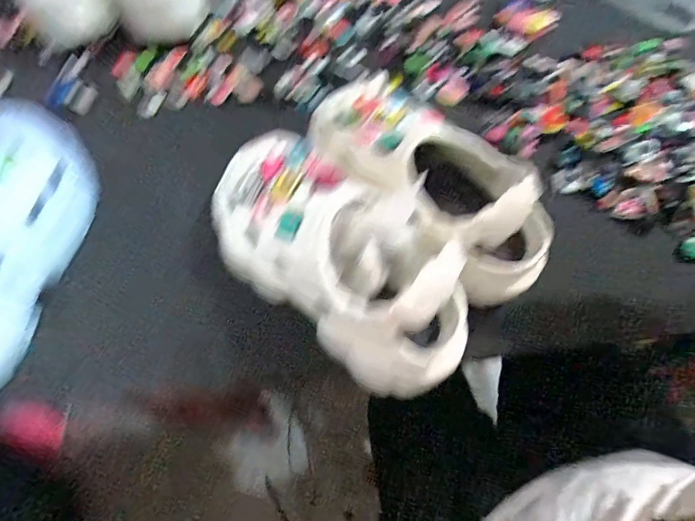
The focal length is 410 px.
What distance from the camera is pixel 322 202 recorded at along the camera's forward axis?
32.8 cm

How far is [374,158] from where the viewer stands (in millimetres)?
355

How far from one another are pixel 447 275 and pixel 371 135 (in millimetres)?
153

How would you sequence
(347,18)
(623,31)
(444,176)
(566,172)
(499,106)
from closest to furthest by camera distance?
(444,176) → (566,172) → (499,106) → (347,18) → (623,31)

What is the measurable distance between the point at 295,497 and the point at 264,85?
89.4 cm

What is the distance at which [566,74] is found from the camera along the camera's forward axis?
1.717 feet

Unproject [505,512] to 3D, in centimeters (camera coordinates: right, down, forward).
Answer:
(15.5, 24.8, 40.6)

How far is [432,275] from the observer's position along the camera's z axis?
0.916 feet

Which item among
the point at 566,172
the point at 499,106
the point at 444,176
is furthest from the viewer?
the point at 499,106

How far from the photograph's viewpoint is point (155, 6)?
51.9 cm

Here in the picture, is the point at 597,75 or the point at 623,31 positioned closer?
the point at 597,75

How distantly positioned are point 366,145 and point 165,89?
0.997ft

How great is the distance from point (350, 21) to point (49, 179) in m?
0.432

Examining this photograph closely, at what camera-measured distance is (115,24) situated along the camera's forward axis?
54.2cm

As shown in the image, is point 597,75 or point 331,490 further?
point 331,490

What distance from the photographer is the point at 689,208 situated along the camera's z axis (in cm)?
43.1

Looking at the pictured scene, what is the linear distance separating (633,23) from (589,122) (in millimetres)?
375

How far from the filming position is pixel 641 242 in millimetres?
425

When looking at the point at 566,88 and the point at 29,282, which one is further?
the point at 566,88

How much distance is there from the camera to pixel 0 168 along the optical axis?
0.347 metres

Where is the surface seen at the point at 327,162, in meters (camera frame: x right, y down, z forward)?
(-0.017, -0.084, 0.353)

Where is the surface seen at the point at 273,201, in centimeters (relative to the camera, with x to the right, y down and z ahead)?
(-6.2, -4.9, 34.1)

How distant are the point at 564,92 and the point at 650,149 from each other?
0.118 m
